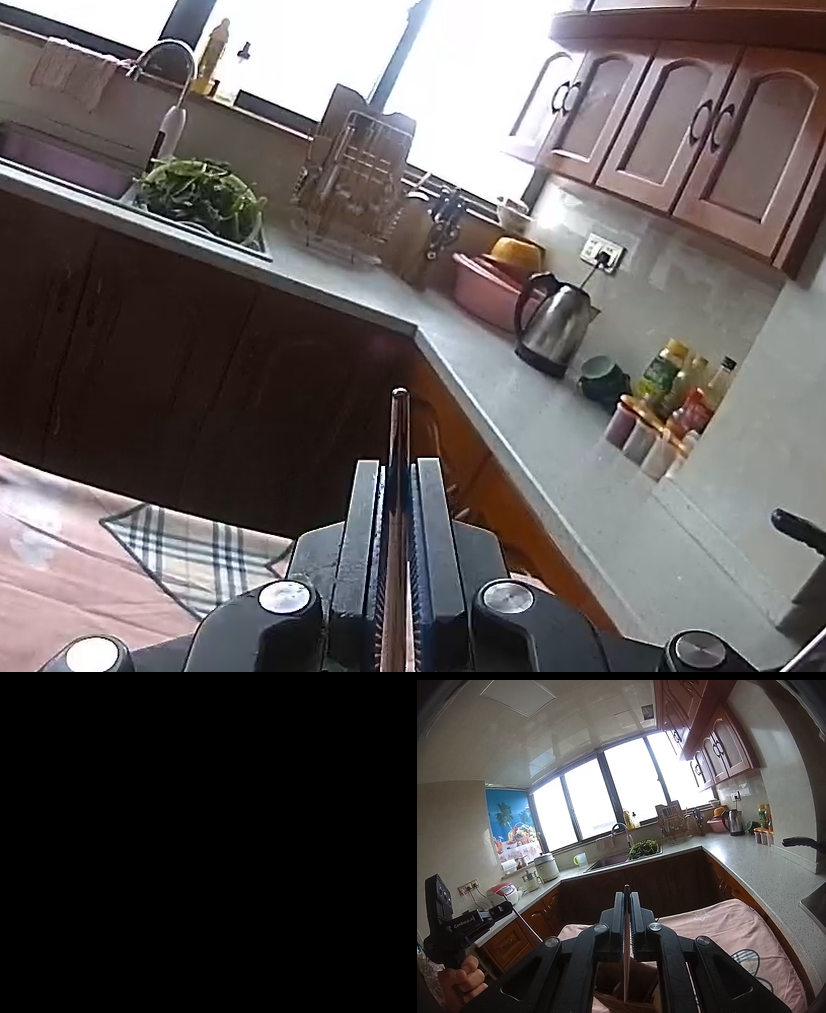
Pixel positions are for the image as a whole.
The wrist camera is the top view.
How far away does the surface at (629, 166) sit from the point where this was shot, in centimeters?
136 cm
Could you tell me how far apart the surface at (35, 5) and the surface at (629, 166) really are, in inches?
71 in
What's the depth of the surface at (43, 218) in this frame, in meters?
1.08 m
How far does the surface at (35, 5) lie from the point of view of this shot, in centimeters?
149 cm
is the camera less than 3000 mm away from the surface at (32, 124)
yes
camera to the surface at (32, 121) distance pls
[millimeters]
1438 mm
